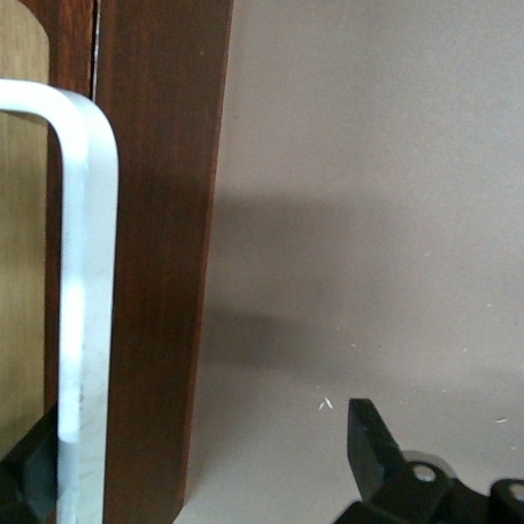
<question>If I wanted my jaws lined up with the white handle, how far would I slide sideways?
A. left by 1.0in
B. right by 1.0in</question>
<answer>A</answer>
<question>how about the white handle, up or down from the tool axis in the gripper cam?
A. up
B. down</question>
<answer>A</answer>
